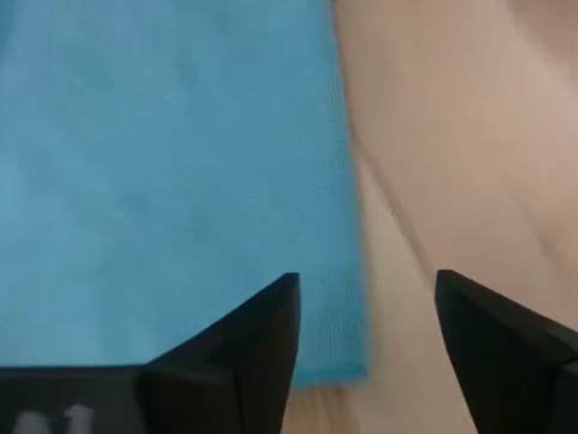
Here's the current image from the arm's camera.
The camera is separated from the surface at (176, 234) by 17.6 cm.
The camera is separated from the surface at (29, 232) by 19.4 cm.
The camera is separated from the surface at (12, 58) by 24.0 cm.
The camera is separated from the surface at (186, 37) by 21.6 cm.
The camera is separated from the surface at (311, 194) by 16.7 cm.
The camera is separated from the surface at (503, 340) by 6.6 cm.
